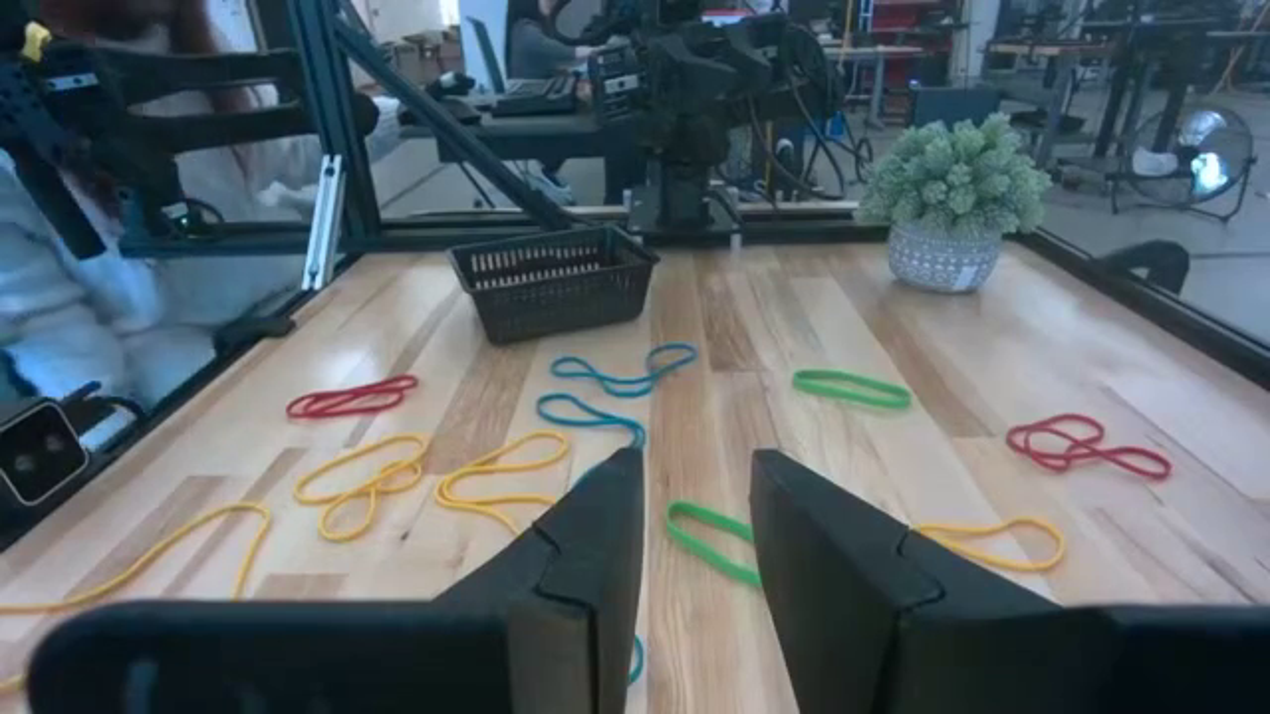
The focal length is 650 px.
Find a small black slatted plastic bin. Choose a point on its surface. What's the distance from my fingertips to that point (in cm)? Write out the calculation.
Where the fingertips would meet: at (701, 472), depth ≈ 10.9 cm
Small black slatted plastic bin: at (552, 284), depth ≈ 49.2 cm
Ahead = object depth − fingertip depth = 49.2 − 10.9 = 38.3 cm
Right of the fingertips ≈ -7.6 cm
Down from the fingertips ≈ -7.8 cm
Straight-line distance = √(ahead² + right² + down²) = √(38.3² + (-7.6)² + (-7.8)²) = 39.8 cm
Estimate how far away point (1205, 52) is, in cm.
343.7
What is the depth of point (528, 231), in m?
0.725
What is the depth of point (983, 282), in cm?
59.7
